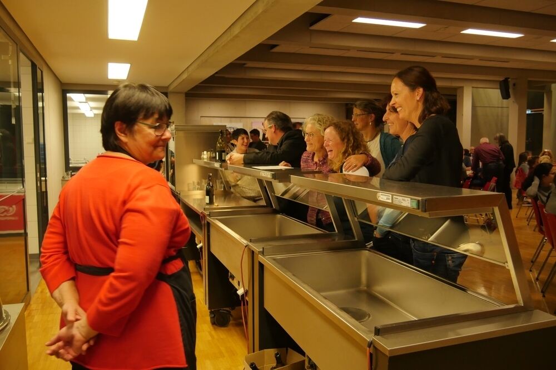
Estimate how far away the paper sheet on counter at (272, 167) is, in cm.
269.2
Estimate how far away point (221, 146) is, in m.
5.06
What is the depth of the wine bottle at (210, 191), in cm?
396.9
